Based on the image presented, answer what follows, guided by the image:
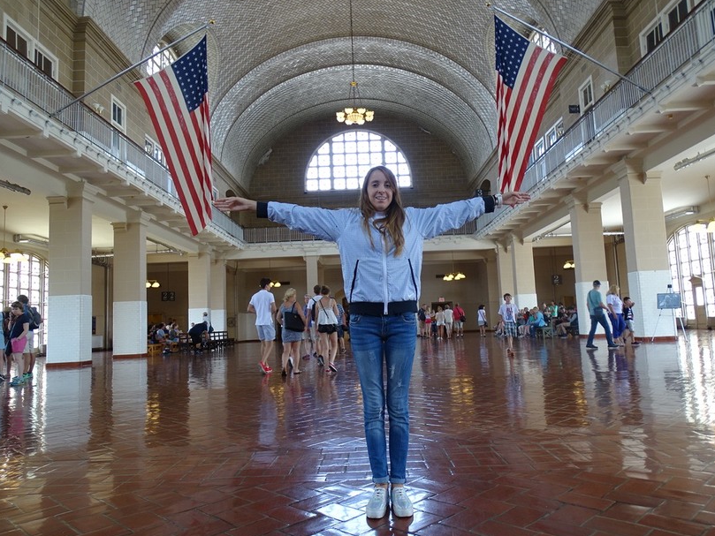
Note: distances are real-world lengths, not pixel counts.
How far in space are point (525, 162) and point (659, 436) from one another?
4432 mm

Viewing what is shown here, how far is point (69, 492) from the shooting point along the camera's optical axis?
288cm

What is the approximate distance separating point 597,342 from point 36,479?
46.7ft

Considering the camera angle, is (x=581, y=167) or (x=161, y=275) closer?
(x=581, y=167)

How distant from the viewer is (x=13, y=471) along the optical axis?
3.34m

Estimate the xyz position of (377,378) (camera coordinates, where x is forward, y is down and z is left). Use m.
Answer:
(2.55, 0.54, -0.10)

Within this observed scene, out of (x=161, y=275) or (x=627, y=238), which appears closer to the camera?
(x=627, y=238)

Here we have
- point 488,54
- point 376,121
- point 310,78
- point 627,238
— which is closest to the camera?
point 627,238

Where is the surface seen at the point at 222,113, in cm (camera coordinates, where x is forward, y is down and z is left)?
(2449, -731, 638)

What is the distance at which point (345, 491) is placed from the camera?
108 inches

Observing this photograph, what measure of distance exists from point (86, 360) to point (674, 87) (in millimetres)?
14863

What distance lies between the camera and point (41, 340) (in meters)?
22.6

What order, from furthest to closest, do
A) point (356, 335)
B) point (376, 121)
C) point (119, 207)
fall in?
point (376, 121)
point (119, 207)
point (356, 335)

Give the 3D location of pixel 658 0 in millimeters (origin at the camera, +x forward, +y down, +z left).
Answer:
(12475, -6515, -7333)

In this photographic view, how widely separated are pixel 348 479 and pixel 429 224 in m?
1.51

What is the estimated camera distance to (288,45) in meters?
23.4

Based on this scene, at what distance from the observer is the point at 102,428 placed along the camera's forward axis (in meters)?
4.69

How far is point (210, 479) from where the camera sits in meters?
3.03

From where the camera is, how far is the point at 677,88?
9567 mm

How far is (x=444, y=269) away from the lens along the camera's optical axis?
34.1 m

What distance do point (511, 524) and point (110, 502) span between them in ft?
6.54

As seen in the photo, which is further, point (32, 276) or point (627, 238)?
point (32, 276)

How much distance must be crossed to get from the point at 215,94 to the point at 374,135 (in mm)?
12534
